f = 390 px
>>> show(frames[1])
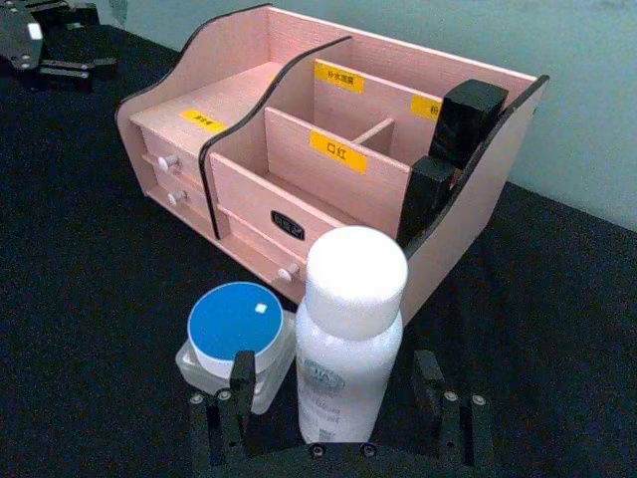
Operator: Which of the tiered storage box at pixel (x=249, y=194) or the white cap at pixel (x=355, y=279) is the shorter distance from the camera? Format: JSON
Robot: {"estimate": "white cap"}
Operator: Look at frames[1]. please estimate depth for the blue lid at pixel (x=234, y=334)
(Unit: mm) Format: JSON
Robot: {"estimate_mm": 217}
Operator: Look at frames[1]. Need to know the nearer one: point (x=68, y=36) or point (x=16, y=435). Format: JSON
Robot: {"estimate": "point (x=16, y=435)"}
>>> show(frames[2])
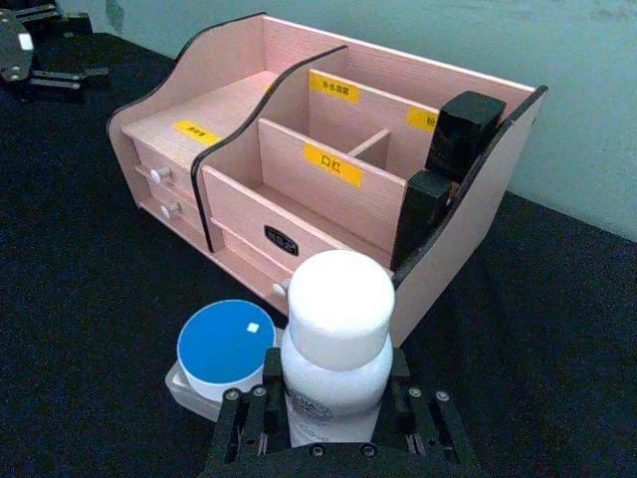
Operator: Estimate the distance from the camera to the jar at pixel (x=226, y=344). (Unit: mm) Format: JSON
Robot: {"estimate_mm": 215}
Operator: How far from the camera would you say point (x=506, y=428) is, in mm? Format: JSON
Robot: {"estimate_mm": 236}
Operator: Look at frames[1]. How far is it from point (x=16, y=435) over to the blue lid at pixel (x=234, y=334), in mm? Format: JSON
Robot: {"estimate_mm": 146}
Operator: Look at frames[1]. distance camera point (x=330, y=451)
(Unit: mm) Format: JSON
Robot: {"estimate_mm": 102}
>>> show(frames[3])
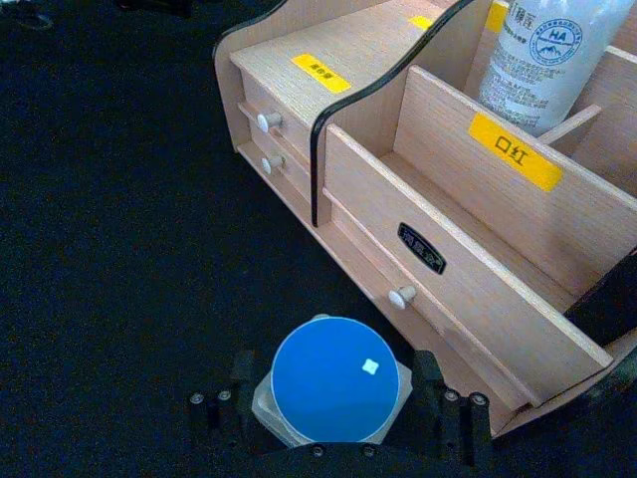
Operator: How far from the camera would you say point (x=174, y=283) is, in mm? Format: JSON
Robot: {"estimate_mm": 254}
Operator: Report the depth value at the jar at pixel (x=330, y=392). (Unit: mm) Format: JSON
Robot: {"estimate_mm": 160}
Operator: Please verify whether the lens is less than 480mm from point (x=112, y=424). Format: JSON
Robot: {"estimate": true}
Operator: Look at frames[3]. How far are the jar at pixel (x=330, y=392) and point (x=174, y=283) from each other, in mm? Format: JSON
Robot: {"estimate_mm": 140}
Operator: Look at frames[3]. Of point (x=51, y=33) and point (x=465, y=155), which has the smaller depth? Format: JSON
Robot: {"estimate": "point (x=465, y=155)"}
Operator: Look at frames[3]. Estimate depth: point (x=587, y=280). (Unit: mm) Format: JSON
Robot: {"estimate_mm": 184}
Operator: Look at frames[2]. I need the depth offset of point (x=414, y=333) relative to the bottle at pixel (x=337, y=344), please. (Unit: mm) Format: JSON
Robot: {"estimate_mm": 169}
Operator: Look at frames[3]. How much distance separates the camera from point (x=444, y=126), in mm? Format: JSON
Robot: {"estimate_mm": 214}
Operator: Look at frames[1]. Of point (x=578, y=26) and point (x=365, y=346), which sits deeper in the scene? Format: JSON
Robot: {"estimate": "point (x=578, y=26)"}
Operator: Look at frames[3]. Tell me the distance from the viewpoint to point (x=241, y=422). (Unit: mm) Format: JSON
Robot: {"estimate_mm": 126}
